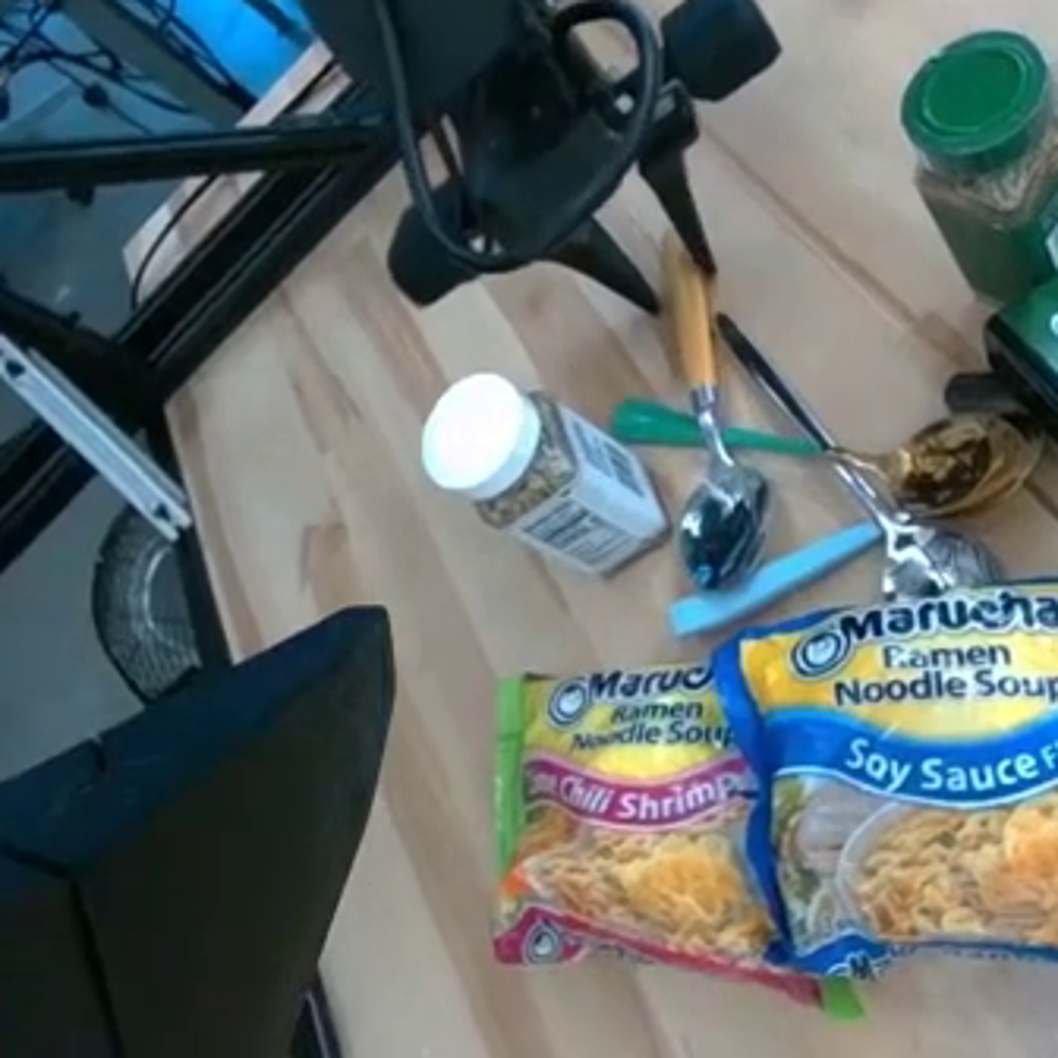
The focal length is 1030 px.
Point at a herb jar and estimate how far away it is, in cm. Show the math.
Position in the image: (552, 480)
Edge pixels: (512, 534), (579, 417)
Apparent size = sqrt((579 - 512)**2 + (534 - 417)**2) = 135 px
Physical size ~ 5.2 cm
Depth = focal length * physical size / apparent size = 1030 * 5.2 / 135 = 39.7 cm
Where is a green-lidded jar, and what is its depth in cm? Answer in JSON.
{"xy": [993, 124], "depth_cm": 30.0}
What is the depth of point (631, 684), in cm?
38.2
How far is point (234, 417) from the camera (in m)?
0.632
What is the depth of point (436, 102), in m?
0.328
